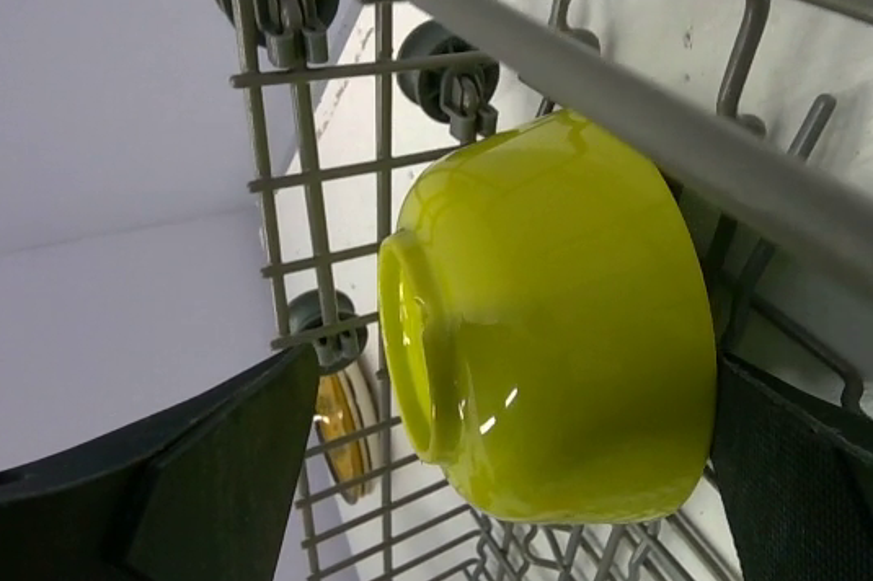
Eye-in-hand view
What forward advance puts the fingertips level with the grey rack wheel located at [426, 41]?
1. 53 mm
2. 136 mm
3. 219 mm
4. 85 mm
4
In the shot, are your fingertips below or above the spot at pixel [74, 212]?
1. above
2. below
2
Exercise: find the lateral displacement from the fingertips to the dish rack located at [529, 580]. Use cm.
Right: 1.2 cm.
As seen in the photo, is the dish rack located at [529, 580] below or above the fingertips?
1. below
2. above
1
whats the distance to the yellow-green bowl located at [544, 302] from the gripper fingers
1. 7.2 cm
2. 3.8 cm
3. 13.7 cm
2
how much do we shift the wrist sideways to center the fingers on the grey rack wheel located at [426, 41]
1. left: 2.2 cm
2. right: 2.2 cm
1
